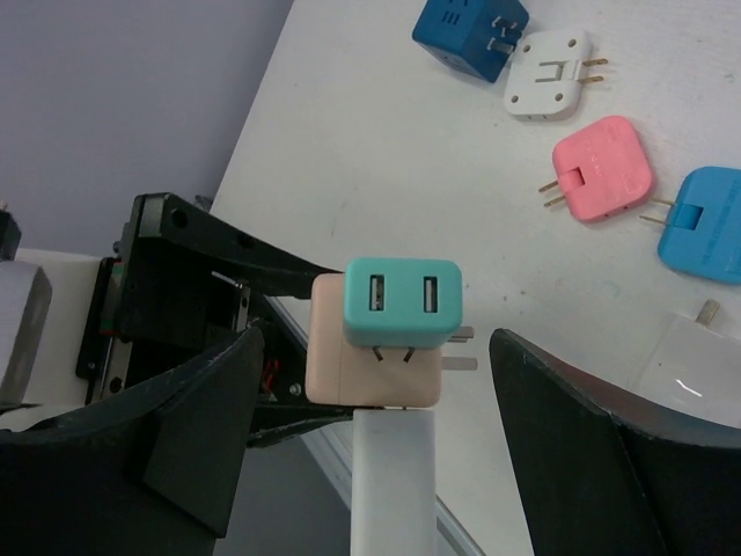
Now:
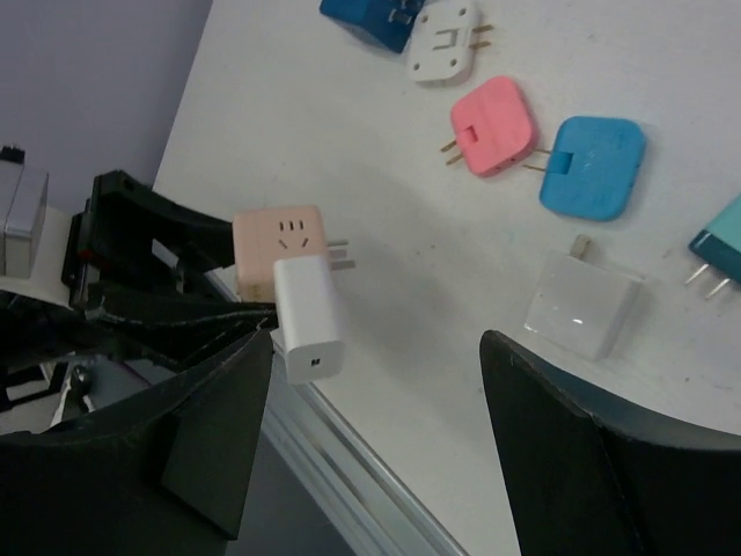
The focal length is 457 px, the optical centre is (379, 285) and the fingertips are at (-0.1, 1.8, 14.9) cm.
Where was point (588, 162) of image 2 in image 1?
[722, 219]
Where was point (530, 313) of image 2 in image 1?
[644, 381]
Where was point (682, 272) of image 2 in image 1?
out of view
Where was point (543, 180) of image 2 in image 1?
[662, 233]
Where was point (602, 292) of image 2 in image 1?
[733, 365]
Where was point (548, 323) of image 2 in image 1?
[667, 396]
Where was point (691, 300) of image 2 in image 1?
out of view
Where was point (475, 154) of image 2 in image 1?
[580, 199]
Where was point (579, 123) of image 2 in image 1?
[712, 174]
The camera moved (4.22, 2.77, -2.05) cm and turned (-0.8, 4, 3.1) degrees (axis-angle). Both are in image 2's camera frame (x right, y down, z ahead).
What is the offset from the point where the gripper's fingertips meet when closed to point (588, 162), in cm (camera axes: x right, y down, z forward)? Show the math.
Same point in image 1: (722, 219)
Lens distortion: small
With the camera's turn undone = (722, 219) rotated by (0.8, -4, -3.1) degrees = (671, 199)
Disparity in x = 671 - 588 = 83 px
Pixels from centre = 671 - 379 = 292 px
Depth = (focal length · move right - pixels from centre · move ahead) / disparity = (457 · 4.22 - 292 · (-2.05)) / 83 = (1928.54 - (-598.6)) / 83 = 2527.14 / 83 = 30.4 cm
Right of the camera ≈ 14.1 cm
Down from the camera ≈ -8.3 cm
From the fingertips = (right, down, depth) - fingertips = (14.1, -8.3, 30.4) - (-0.1, 1.8, 14.9) = (14.2, -10.1, 15.5) cm
Would the fingertips close on that exact spot? no
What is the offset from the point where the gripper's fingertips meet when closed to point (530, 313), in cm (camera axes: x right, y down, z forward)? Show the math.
Same point in image 1: (644, 381)
Lens distortion: small
With the camera's turn undone = (644, 381) rotated by (0.8, -4, -3.1) degrees = (607, 358)
Disparity in x = 607 - 530 = 77 px
Pixels from centre = 607 - 379 = 228 px
Depth = (focal length · move right - pixels from centre · move ahead) / disparity = (457 · 4.22 - 228 · (-2.05)) / 77 = (1928.54 - (-467.4)) / 77 = 2395.94 / 77 = 31.1 cm
Right of the camera = (x - centre x) · depth / focal length = (530 - 379) · 31.1 / 457 = 10.3 cm
Down from the camera = (y - centre y) · depth / focal length = (313 - 285) · 31.1 / 457 = 1.9 cm
From the fingertips = (right, down, depth) - fingertips = (10.3, 1.9, 31.1) - (-0.1, 1.8, 14.9) = (10.4, 0.1, 16.2) cm
Would the fingertips close on that exact spot? no
